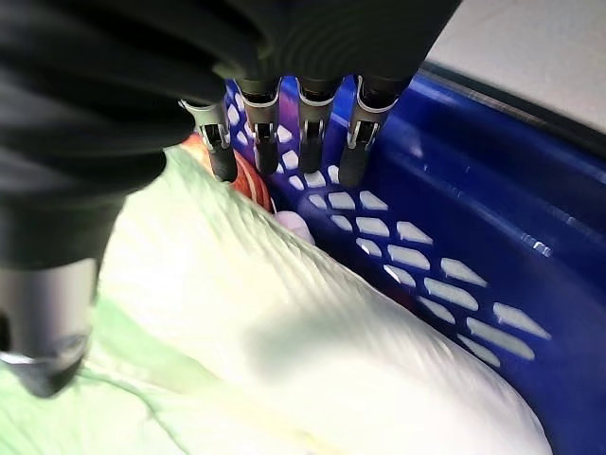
depth order the spot at pixel (538, 63) vs the spot at pixel (355, 31) - farther: The spot at pixel (538, 63).
deeper of the spot at pixel (260, 109) and the spot at pixel (26, 377): The spot at pixel (260, 109).
farther from camera (the spot at pixel (82, 344) vs the spot at pixel (368, 208)): The spot at pixel (368, 208).
sensor-to-spot at pixel (545, 258) distance: 0.12 m.
the spot at pixel (26, 377) / the spot at pixel (260, 109) distance: 0.12 m.
